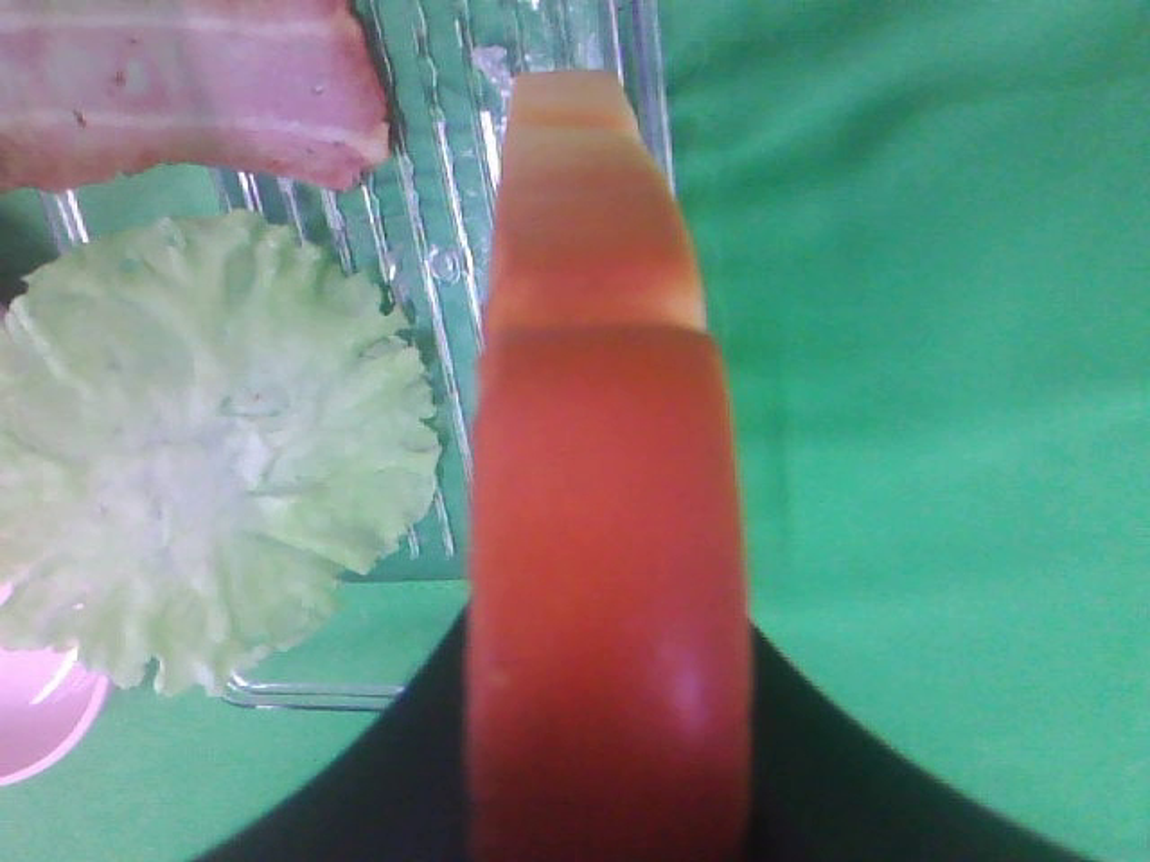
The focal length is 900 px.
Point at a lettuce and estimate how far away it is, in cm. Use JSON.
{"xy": [221, 444], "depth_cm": 22.6}
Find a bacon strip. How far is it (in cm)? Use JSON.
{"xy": [114, 85], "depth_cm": 20.4}
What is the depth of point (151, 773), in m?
0.34
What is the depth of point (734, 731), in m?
0.06
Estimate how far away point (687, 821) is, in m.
0.06
